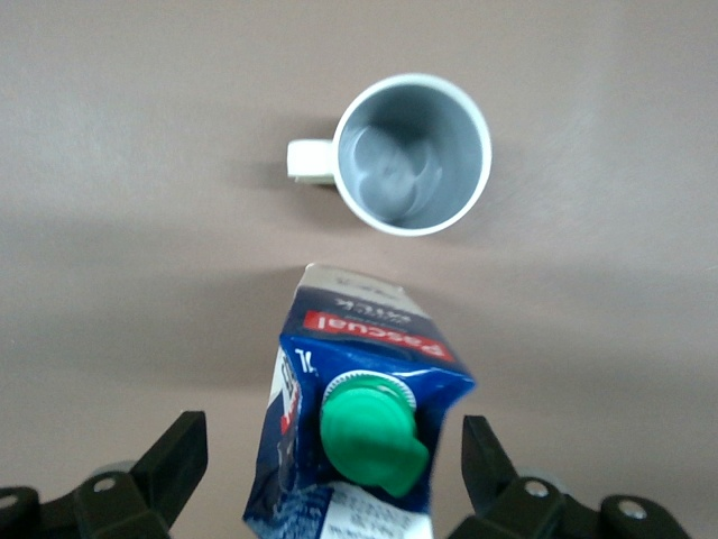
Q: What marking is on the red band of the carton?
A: The brand name Pascual is printed on it in white letters, appearing upside down.
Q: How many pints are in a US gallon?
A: Eight pints
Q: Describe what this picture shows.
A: A blue Pascual carton sits between two black gripper fingers, with an empty white mug beyond it on a plain beige-grey surface.
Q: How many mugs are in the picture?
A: Just one
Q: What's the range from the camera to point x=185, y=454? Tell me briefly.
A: The depth is 13.3 cm.
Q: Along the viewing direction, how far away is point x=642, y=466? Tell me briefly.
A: The camera is 36.3 cm from point x=642, y=466.
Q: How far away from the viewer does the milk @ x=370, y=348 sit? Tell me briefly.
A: Around 15.0 cm.
